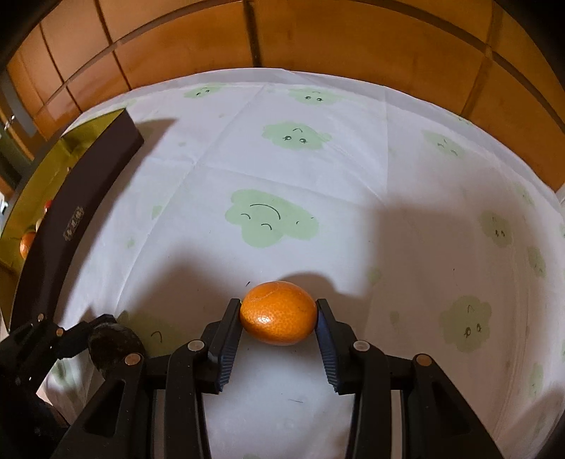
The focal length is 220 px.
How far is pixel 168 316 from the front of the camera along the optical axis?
0.127m

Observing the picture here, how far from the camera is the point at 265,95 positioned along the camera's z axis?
0.766ft

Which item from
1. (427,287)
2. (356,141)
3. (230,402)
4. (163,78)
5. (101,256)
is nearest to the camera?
(230,402)

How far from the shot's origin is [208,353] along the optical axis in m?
0.072

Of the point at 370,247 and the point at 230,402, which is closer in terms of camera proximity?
the point at 230,402

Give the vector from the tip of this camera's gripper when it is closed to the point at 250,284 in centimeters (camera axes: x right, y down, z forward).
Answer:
(-1.9, -1.2, 0.7)

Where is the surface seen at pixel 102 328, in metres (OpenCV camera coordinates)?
(-0.109, 0.051, 0.093)

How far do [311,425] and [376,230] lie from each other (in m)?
0.140

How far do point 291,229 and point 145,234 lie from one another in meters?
0.118

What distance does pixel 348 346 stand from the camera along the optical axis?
76 mm

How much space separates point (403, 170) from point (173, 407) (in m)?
0.229

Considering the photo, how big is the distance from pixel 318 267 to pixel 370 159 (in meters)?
0.119

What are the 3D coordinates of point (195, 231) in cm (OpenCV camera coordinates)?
(-6.2, -1.1, 15.3)

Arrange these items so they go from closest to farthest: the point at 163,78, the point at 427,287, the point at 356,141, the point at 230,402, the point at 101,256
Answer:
1. the point at 230,402
2. the point at 427,287
3. the point at 101,256
4. the point at 356,141
5. the point at 163,78

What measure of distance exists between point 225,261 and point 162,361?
0.277 feet

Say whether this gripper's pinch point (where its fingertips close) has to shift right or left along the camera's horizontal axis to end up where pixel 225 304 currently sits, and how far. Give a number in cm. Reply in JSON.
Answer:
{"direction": "left", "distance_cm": 3.5}

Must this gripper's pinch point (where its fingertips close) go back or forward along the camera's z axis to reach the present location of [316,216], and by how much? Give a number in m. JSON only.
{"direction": "forward", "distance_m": 0.025}

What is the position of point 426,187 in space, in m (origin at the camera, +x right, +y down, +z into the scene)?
(0.137, -0.054, 0.163)

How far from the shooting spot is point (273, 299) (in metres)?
0.098

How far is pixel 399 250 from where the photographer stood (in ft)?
0.459

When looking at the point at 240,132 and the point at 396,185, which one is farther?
the point at 240,132

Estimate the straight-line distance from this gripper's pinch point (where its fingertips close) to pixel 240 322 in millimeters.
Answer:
33

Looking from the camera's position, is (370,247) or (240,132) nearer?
(370,247)

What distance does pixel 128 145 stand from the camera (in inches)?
7.36

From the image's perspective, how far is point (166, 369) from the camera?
0.206ft

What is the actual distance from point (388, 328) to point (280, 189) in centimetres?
12.8

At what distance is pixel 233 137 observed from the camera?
0.646ft
